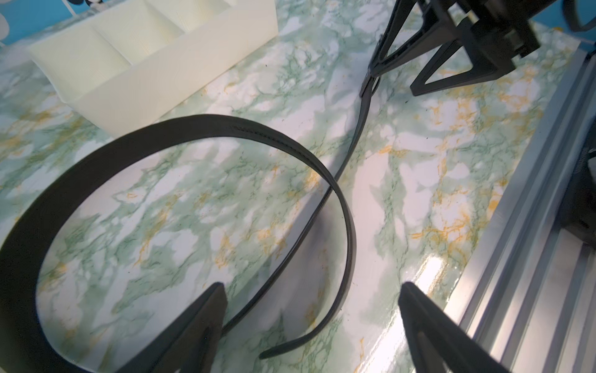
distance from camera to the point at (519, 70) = 13 inches
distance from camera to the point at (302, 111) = 12 inches
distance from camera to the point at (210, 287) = 4 inches
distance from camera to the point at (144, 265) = 8 inches
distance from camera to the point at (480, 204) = 10 inches
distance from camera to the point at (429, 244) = 9 inches
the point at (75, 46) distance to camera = 10 inches
